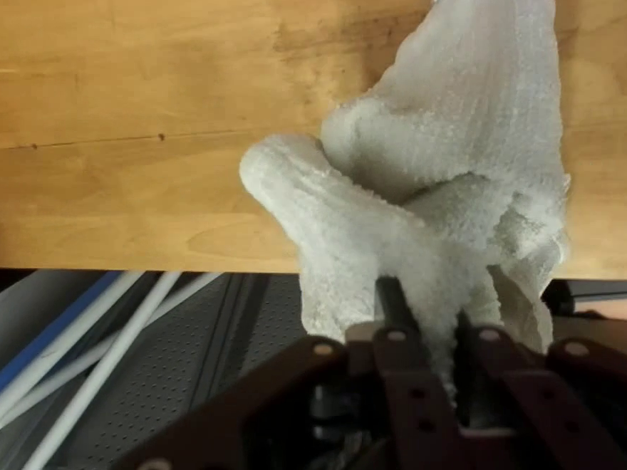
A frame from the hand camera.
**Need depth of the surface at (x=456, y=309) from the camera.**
0.144 m

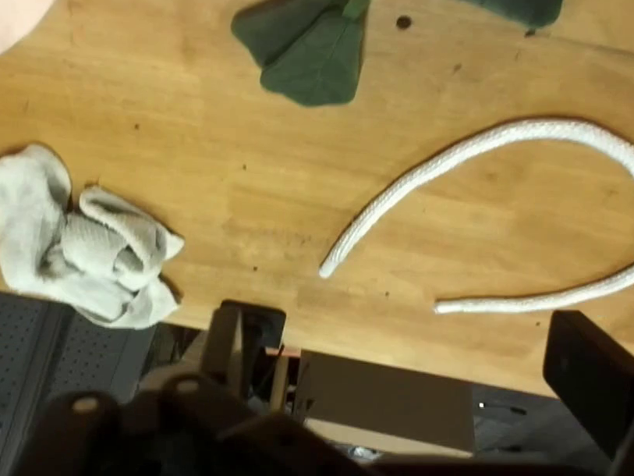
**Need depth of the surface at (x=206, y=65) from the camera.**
0.409 m

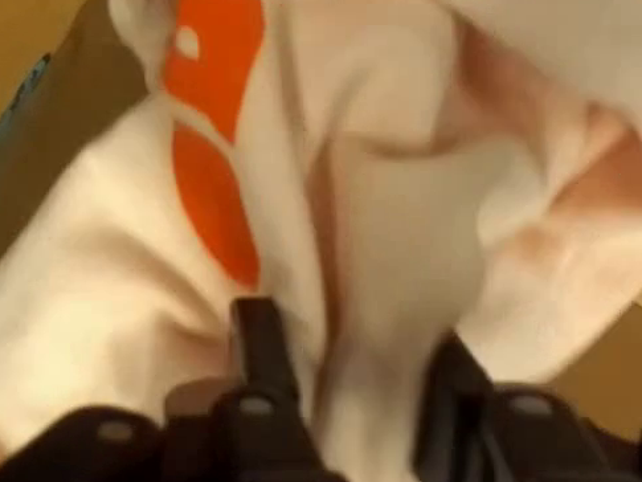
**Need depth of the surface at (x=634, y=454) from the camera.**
0.133 m

